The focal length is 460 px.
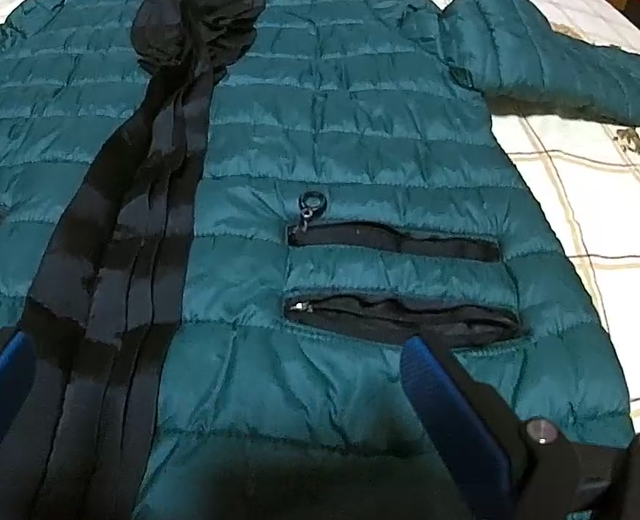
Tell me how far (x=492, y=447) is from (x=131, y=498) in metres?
0.119

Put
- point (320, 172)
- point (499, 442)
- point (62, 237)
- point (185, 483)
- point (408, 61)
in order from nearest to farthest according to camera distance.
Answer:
point (499, 442)
point (185, 483)
point (62, 237)
point (320, 172)
point (408, 61)

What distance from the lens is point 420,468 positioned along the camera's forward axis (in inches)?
6.07

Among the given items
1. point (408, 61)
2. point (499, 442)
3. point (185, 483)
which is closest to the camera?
point (499, 442)

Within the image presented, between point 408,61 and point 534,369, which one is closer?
point 534,369

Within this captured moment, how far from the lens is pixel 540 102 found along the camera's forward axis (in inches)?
12.92

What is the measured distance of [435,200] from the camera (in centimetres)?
23.7

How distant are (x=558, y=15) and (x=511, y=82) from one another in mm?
367

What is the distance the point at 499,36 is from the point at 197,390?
336 millimetres

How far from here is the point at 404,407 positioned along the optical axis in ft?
0.546

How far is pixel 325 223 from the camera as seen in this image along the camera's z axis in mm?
219

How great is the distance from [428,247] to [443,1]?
42.8 centimetres

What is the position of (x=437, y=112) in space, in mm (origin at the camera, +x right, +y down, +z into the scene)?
(83, -96, 288)

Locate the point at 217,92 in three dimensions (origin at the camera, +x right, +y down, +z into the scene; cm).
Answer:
(-6.6, -11.1, 28.0)

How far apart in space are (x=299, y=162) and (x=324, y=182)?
0.018 meters

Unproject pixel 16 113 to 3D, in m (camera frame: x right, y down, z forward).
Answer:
(-0.212, -0.101, 0.254)

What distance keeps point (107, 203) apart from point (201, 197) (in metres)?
0.050

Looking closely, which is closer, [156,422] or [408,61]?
[156,422]

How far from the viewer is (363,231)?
219 millimetres

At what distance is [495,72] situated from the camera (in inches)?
12.19

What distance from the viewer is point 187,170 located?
9.19 inches

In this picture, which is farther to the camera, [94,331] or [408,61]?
[408,61]

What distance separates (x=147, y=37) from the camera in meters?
0.330
